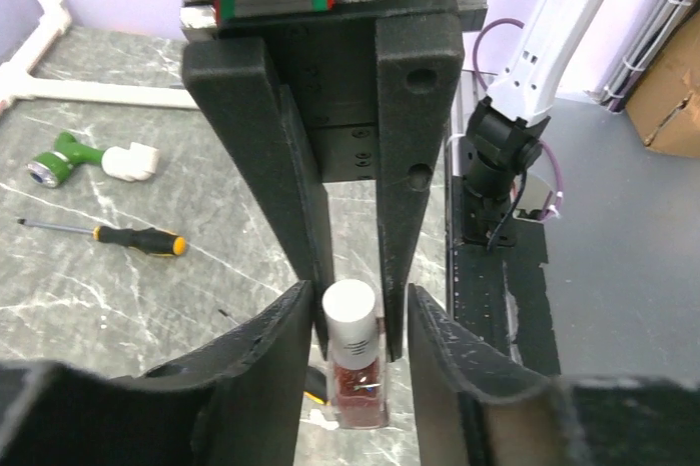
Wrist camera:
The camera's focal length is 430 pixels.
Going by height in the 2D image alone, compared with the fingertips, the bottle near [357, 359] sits lower.
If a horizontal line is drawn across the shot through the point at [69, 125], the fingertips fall below it.
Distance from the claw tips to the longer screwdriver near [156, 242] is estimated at 40.8 centimetres.
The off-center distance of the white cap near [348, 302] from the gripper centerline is 0.3 centimetres left.
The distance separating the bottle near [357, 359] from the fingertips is 2.2 centimetres.
